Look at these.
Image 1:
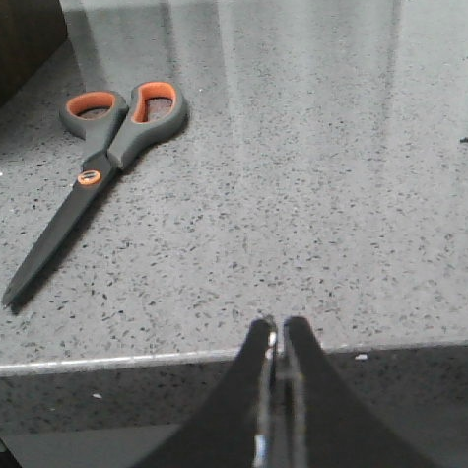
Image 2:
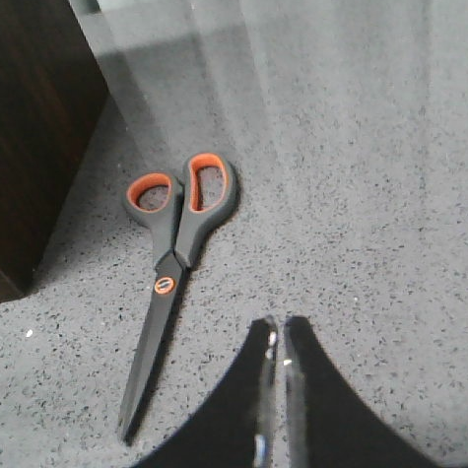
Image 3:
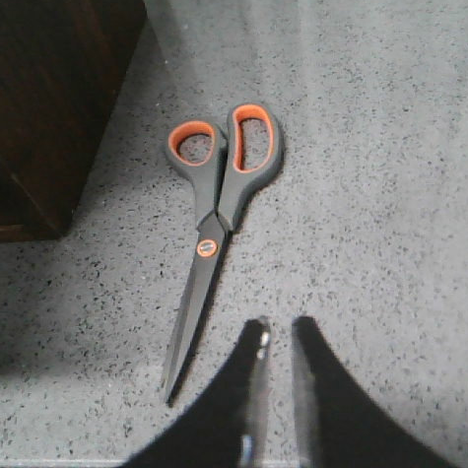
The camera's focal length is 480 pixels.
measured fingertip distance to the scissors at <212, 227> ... 16.2 cm
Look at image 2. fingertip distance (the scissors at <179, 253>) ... 17.2 cm
